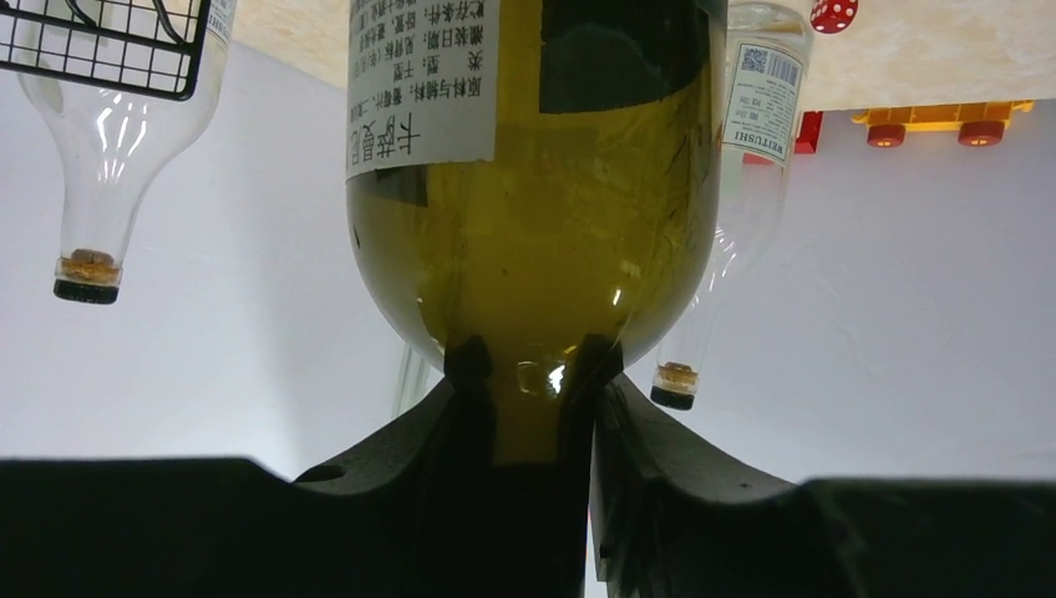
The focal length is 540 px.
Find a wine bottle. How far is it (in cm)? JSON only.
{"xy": [533, 162], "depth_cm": 8.9}
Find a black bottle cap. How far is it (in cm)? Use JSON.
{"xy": [75, 292], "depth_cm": 29.6}
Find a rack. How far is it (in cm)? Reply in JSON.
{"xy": [118, 44], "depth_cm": 22.6}
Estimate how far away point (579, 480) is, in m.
0.110
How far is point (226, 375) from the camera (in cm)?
61.9
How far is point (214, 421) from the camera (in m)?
0.617
